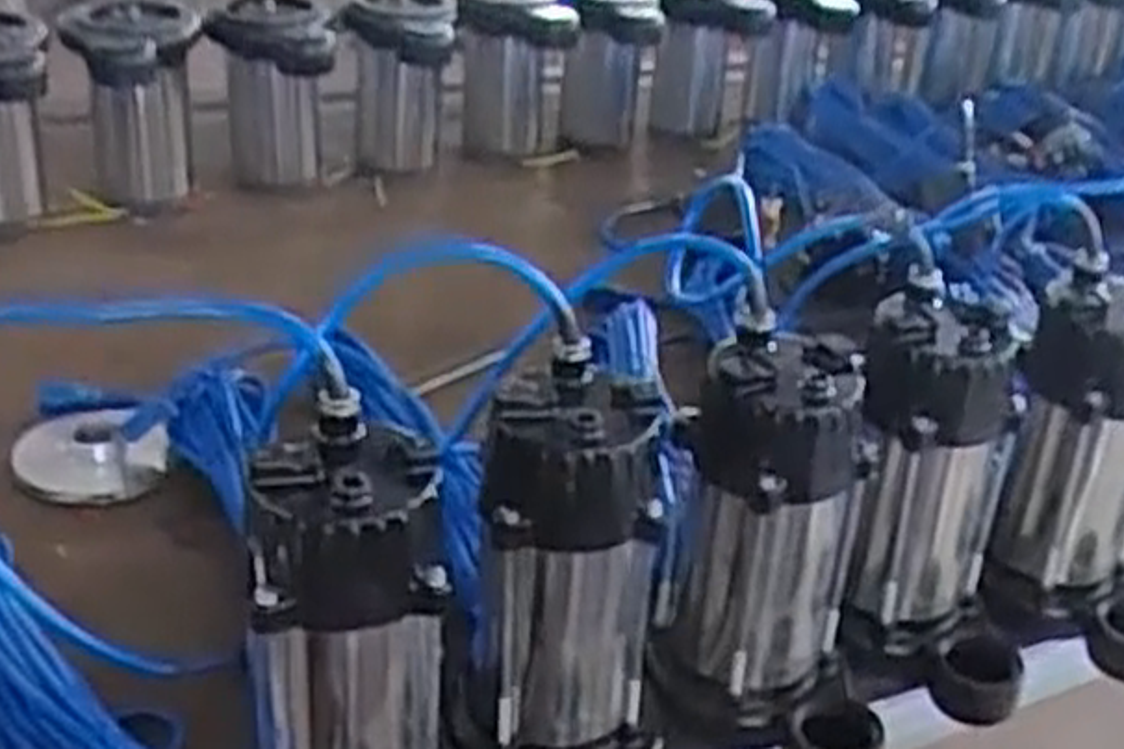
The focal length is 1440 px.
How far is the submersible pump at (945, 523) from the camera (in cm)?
89.7
